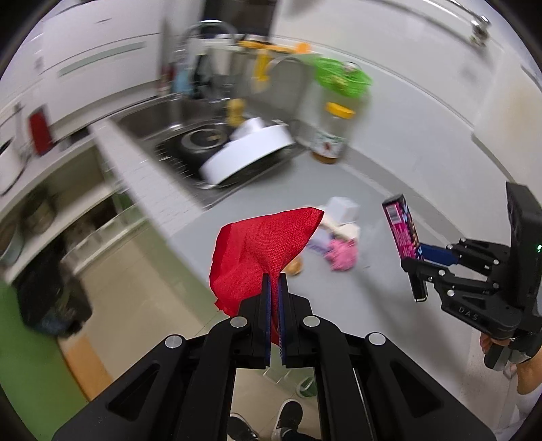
**Question:** How wide must the gripper open to fit around the crumpled pink paper ball at column 341, row 254?
**Answer:** approximately 0.057 m

**Question:** Which is farther from the spot the photo was taken from, the white round pot at column 251, row 154 or the grey counter at column 368, row 190?
**Answer:** the grey counter

**Question:** Please tell me the depth of the pale flat slab at column 341, row 230 as seen from the camera.
**Answer:** approximately 0.390 m

